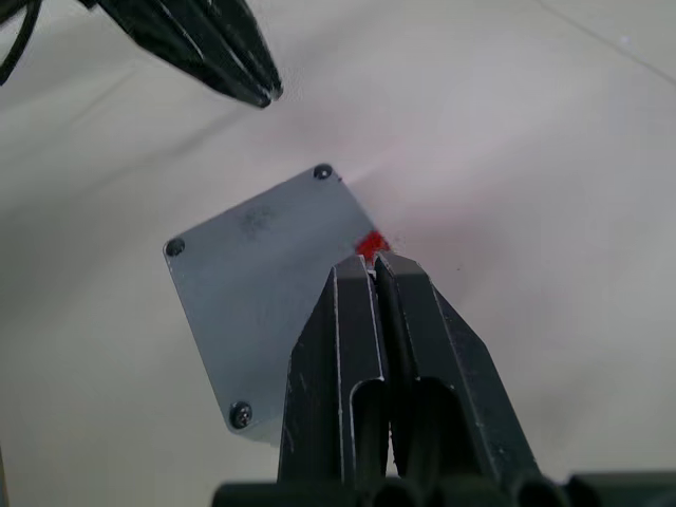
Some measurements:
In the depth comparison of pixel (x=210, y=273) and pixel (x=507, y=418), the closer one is pixel (x=507, y=418).
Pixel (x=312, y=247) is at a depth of 5.6 inches.
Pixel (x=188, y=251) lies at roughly 5.9 inches from the camera.
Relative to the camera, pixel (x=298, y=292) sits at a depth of 5.2 inches.
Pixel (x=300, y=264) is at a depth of 5.5 inches.
